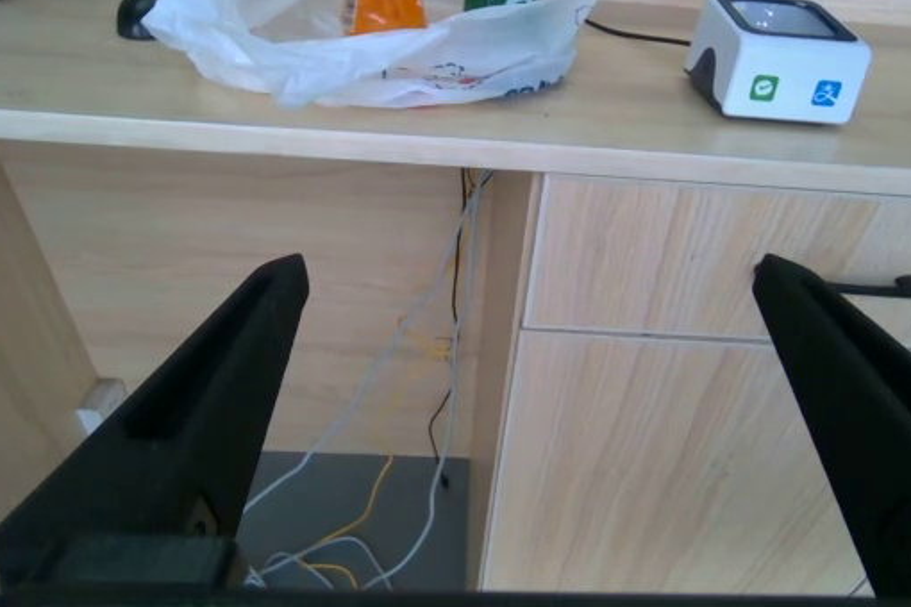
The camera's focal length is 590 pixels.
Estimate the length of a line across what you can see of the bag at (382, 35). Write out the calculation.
True span ≈ 28.8 cm
Endpoints: (156, 35), (576, 35)
Apparent span = 576 - 156 = 420 px
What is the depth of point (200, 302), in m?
1.039
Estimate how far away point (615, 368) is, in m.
0.488
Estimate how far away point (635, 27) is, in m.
0.650
